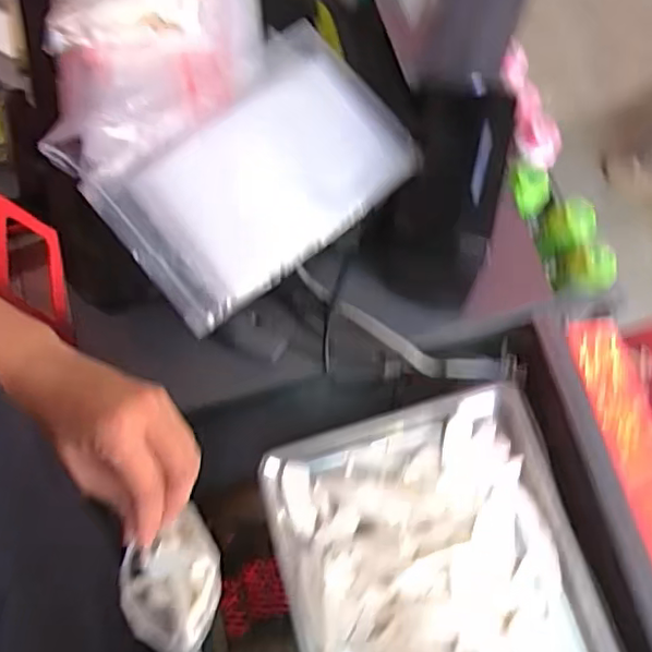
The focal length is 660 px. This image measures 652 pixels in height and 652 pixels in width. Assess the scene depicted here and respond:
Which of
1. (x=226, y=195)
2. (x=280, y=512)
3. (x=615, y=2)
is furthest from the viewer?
(x=615, y=2)

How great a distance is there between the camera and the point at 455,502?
60.3 centimetres

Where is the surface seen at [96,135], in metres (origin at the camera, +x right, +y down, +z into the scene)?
(-0.188, -0.156, 0.536)

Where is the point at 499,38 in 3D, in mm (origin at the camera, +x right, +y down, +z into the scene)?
(158, -261, 595)

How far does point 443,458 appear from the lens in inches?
24.32

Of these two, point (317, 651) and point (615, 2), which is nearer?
point (317, 651)

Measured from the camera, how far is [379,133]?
1.885ft

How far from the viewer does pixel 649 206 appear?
5.374ft

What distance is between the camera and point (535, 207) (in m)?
0.777

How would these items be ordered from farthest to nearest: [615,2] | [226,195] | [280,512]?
[615,2] → [280,512] → [226,195]

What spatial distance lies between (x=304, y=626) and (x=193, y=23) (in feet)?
1.779

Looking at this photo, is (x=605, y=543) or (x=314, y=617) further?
(x=605, y=543)

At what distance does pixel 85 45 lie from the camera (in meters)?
0.565

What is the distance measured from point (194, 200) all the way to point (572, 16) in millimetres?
2015

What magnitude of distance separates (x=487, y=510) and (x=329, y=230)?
29.4 cm

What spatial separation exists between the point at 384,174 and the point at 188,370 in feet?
0.927

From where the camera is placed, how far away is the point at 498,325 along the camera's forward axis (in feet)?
2.195

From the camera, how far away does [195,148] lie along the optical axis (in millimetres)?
559

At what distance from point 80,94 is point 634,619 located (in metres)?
0.716

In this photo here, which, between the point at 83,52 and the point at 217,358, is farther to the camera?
the point at 217,358

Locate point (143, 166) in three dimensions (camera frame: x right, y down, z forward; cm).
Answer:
(-15.2, -13.3, 54.8)

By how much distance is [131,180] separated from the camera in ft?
1.790

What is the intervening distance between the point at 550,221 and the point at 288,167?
372 mm
